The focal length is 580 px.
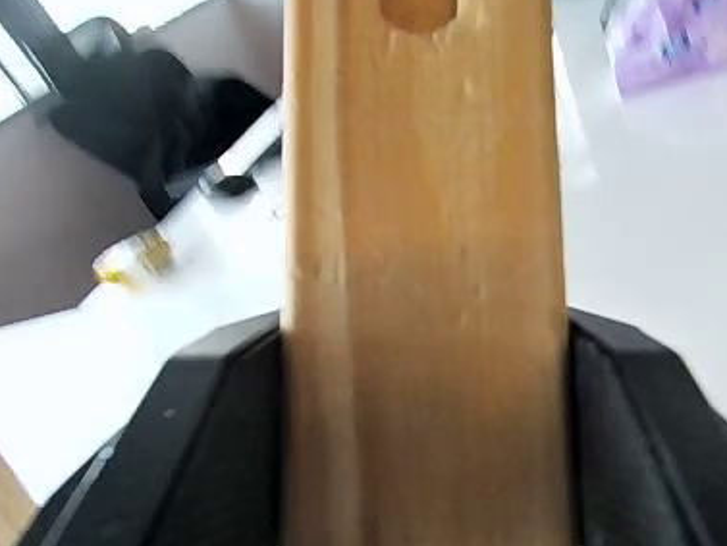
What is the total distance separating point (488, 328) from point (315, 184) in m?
0.033

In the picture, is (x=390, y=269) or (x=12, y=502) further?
(x=12, y=502)

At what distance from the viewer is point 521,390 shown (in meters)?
0.078

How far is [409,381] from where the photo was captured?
0.081m

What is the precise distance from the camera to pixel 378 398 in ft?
0.267

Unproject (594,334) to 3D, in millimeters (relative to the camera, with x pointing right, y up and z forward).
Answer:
(31, -8, 75)

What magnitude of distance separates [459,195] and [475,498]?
0.042 meters

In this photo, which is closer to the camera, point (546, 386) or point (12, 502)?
point (546, 386)

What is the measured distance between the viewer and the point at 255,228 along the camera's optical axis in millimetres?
767

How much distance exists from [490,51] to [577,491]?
0.065m

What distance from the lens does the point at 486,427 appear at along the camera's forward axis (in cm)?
7.8

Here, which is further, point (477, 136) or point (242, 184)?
point (242, 184)

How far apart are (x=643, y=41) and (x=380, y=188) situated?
1.767 feet

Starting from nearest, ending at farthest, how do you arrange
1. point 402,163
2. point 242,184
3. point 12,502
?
point 402,163
point 12,502
point 242,184

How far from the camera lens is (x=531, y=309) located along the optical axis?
0.079 metres

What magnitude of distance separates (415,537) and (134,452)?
3.8 centimetres

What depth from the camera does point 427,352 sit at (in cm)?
8.1

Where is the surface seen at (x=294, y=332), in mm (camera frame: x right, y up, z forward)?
(-10, -9, 85)

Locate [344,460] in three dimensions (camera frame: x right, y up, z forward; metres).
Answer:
(-0.003, -0.026, 0.081)

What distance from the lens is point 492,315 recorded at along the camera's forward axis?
8.0 centimetres

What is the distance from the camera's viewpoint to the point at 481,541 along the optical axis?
78mm

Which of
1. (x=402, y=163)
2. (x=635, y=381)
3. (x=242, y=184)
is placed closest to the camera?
(x=635, y=381)

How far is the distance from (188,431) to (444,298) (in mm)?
36
